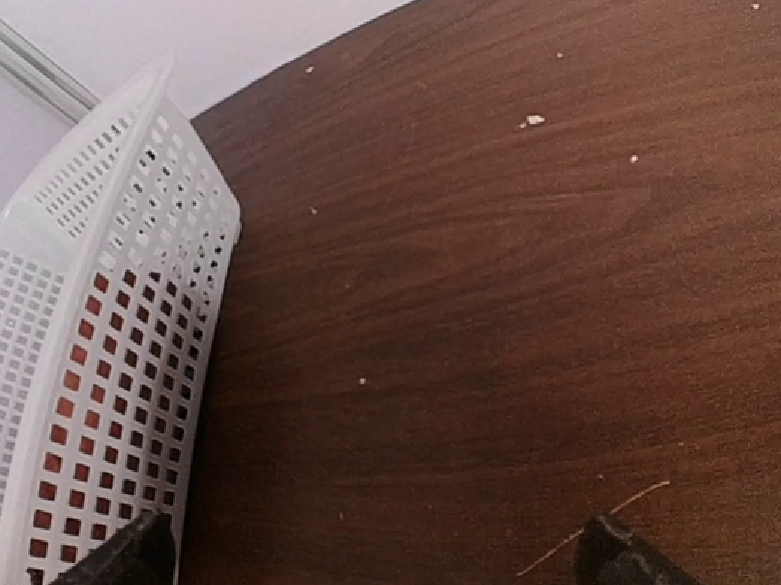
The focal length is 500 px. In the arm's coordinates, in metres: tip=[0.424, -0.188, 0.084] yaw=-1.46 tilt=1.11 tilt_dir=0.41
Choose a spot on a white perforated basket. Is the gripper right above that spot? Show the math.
White perforated basket: pixel (60, 415)
Going straight down, the gripper lands at: (486, 562)
Error right in the picture ~ -0.119 m
Error up in the picture ~ 0.039 m
Picture right, in the arm's axes = (cos(yaw), sin(yaw)) = (cos(-1.46), sin(-1.46)) = (0.111, -0.994)
Picture up, in the arm's axes = (-sin(yaw), cos(yaw)) = (0.994, 0.111)
Move = error right * picture right + error up * picture up = -0.119 * (0.111, -0.994) + 0.039 * (0.994, 0.111) = (0.026, 0.123) m
Target = tip + move = (0.424, -0.188) + (0.026, 0.123) = (0.450, -0.065) m
Length of the move = sqrt(0.026**2 + 0.123**2) = 0.126 m
Lined up (within 0.02 m)? 0.126 >= 0.02, so no
